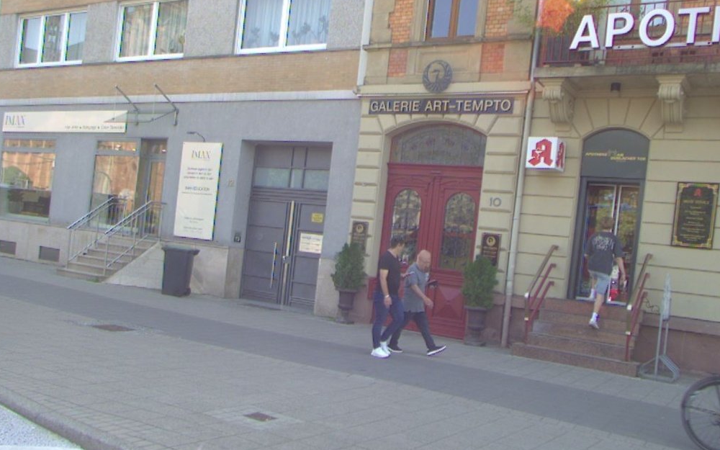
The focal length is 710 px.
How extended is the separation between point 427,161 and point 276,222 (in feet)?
13.6

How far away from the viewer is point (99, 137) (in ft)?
62.4

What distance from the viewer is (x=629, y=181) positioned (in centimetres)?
1222

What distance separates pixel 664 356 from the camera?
10844mm

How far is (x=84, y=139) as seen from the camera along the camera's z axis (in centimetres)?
1931

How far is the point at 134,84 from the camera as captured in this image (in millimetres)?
18419

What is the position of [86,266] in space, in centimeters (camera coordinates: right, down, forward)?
(-638, 93, 1642)

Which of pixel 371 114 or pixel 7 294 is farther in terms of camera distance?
pixel 371 114

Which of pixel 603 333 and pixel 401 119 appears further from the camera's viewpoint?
pixel 401 119

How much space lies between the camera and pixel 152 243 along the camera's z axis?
16994 millimetres

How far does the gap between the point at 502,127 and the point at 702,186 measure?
346 centimetres

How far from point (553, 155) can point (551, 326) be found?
2740mm

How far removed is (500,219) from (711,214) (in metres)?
3.39

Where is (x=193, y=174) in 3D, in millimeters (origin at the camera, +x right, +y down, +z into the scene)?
(-4016, -1152, 17056)

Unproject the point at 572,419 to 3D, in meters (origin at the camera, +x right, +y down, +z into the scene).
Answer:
(2.14, 1.89, 7.12)

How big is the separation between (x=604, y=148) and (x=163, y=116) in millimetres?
10663

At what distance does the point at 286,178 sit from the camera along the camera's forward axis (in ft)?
53.7

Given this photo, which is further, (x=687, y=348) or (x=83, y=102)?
(x=83, y=102)

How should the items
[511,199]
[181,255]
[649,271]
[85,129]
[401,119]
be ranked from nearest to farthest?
1. [649,271]
2. [511,199]
3. [401,119]
4. [181,255]
5. [85,129]

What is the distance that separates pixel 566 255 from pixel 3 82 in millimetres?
17519

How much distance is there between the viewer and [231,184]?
1648 cm

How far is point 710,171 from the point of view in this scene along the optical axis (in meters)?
11.4

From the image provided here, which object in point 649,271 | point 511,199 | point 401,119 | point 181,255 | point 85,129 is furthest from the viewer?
point 85,129
